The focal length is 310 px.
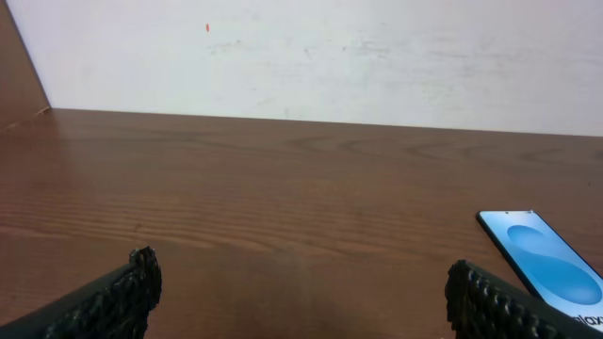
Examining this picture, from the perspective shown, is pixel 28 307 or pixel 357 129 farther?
pixel 357 129

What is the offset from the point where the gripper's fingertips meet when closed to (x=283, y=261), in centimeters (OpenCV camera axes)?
(-2.0, 5.9, 21.6)

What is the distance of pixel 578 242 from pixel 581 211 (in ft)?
0.249

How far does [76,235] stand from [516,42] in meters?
0.711

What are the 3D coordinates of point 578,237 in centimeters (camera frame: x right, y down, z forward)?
(32.1, 7.9, 35.3)

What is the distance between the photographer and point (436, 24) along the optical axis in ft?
1.698

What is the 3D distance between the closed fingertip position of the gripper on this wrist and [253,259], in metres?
0.229

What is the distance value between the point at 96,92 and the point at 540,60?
0.847m

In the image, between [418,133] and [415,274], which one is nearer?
[415,274]

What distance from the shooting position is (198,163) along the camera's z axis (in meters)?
0.466

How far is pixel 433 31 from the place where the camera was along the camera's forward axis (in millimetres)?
524

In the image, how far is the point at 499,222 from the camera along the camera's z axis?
14.00 inches

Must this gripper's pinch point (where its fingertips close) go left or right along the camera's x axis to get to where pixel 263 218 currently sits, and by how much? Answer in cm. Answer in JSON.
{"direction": "left", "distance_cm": 4.7}

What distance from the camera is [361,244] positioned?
33.4cm

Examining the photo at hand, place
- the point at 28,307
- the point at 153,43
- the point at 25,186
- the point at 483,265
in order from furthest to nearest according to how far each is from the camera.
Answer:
the point at 153,43 > the point at 25,186 > the point at 483,265 > the point at 28,307

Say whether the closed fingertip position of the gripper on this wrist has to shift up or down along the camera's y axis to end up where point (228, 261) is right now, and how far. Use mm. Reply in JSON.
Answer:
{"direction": "down", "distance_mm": 59}

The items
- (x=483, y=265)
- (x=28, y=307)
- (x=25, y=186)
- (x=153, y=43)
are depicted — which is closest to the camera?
(x=28, y=307)

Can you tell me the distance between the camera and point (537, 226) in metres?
0.350

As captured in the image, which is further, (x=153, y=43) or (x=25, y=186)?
(x=153, y=43)

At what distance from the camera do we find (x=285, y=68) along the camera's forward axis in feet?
1.870

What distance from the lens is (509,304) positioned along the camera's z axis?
0.070m

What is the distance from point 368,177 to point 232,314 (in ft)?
0.887

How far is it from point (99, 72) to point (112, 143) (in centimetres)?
18.3

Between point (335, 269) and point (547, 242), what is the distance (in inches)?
9.27

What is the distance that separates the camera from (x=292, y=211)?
379 mm

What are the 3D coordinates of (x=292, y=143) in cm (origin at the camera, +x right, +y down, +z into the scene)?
(-2.0, -4.5, 53.1)

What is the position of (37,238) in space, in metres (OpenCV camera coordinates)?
(-0.287, 0.074, 0.326)
